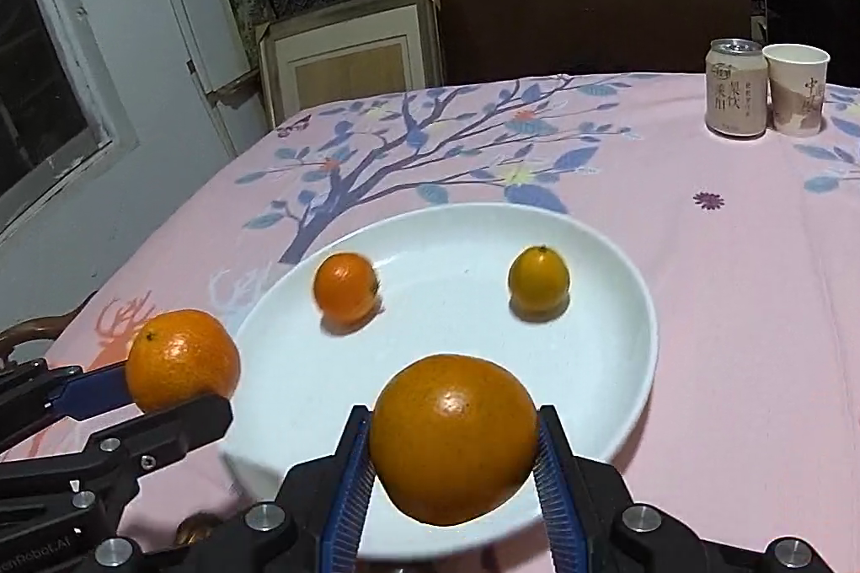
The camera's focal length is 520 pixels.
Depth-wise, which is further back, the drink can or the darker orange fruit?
drink can
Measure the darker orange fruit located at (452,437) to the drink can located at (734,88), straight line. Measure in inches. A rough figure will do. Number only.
18
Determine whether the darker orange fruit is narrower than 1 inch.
No
